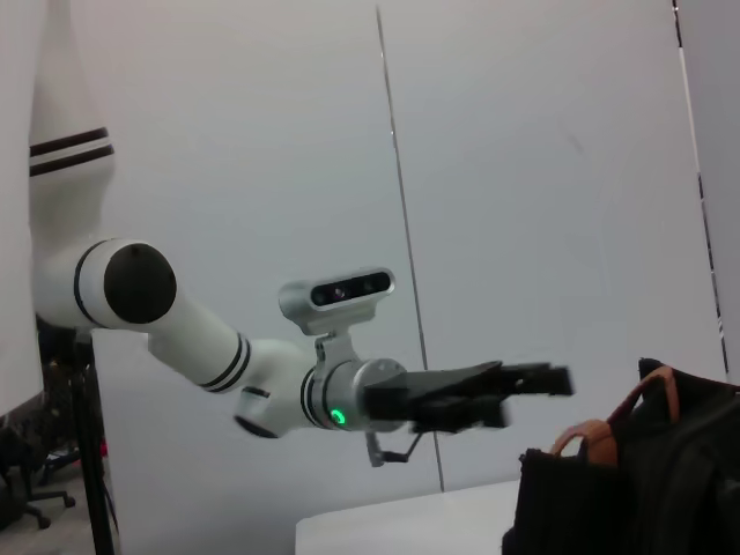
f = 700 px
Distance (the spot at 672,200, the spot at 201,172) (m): 0.574
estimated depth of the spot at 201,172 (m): 0.816
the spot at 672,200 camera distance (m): 0.878
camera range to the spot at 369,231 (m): 0.837
